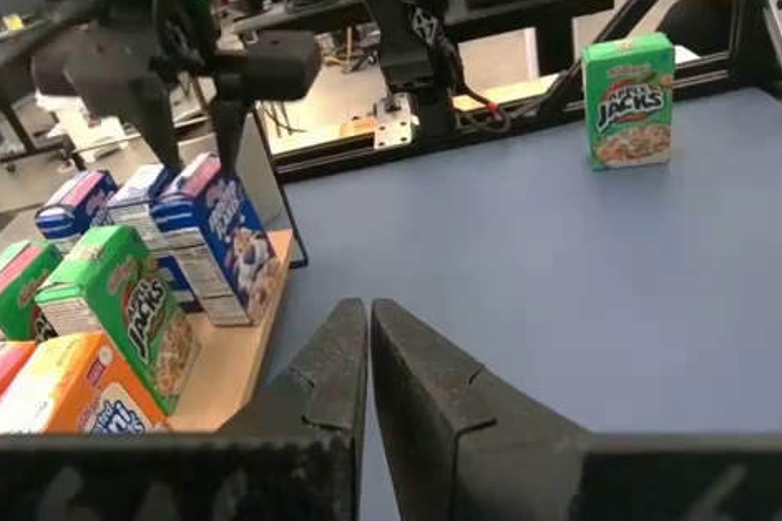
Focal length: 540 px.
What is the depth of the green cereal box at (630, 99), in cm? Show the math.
True size ≈ 12.5 cm
Endpoints: (626, 38), (635, 164)
Size in the image = √((635 - 626)² + (164 - 38)²) = 126 px
Depth = focal length × true size / size in the image = 540 × 12.5 / 126 = 53.6 cm
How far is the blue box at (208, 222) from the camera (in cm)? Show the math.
True size ≈ 13.3 cm
Endpoints: (180, 172), (261, 315)
Size in the image = √((261 - 180)² + (315 - 172)²) = 164 px
Depth = focal length × true size / size in the image = 540 × 13.3 / 164 = 43.8 cm
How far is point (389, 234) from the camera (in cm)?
57.2
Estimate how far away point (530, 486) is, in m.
0.042
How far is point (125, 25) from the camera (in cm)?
29.6
